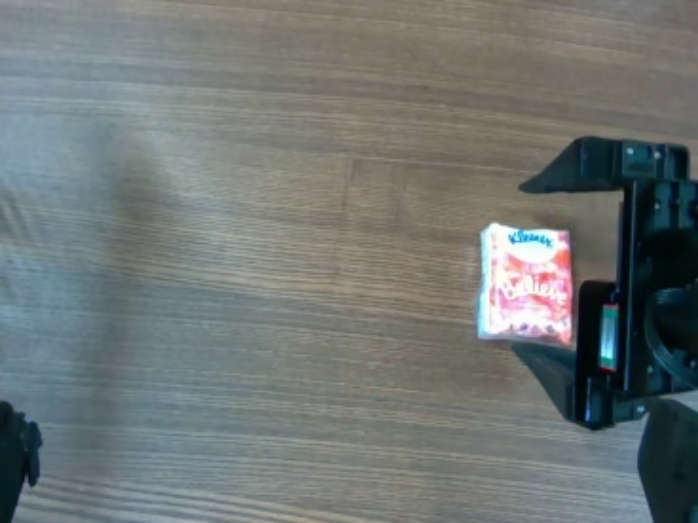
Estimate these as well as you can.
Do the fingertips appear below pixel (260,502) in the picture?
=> no
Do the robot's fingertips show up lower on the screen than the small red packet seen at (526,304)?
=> yes
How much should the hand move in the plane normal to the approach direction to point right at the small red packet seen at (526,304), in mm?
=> right: 114 millimetres, then down: 134 millimetres
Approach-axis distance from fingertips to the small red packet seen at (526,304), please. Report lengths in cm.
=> ~23.4 centimetres
